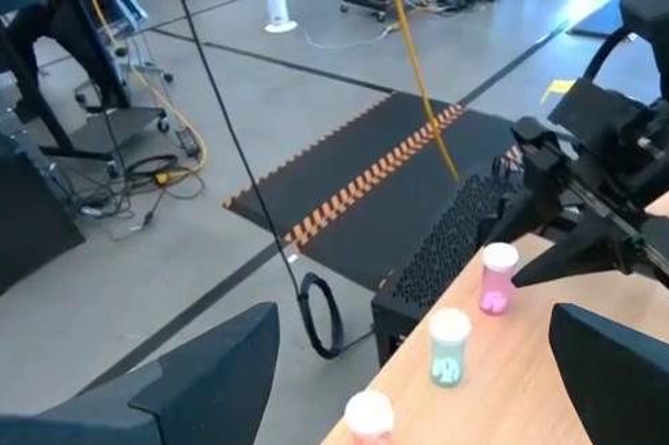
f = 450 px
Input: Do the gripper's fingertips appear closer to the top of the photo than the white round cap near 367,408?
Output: Yes.
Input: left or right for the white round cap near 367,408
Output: Left.
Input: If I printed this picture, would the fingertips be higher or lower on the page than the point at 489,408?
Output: Higher.
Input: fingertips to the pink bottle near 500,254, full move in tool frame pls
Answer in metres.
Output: 0.087m to the right, 0.063m down, 0.227m forward.
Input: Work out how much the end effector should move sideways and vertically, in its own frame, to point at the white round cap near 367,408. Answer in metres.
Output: 0.014m to the left, 0.115m down.
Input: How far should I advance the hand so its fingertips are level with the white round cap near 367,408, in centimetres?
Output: Approximately 11.2cm.
